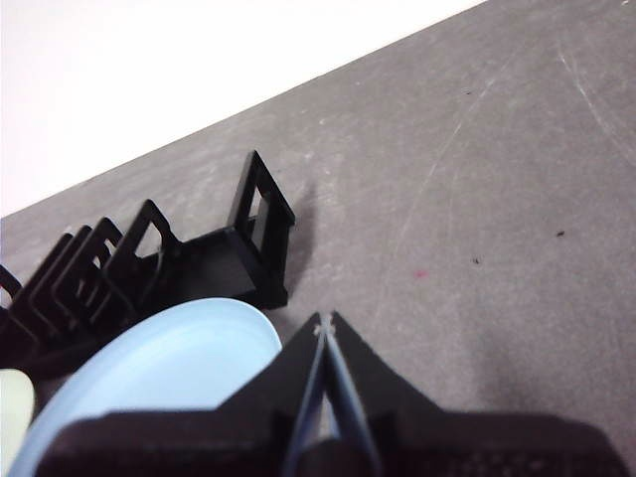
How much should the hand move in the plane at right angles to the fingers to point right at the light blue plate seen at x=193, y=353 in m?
left by 0.096 and down by 0.124
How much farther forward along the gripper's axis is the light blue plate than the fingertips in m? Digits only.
0.159
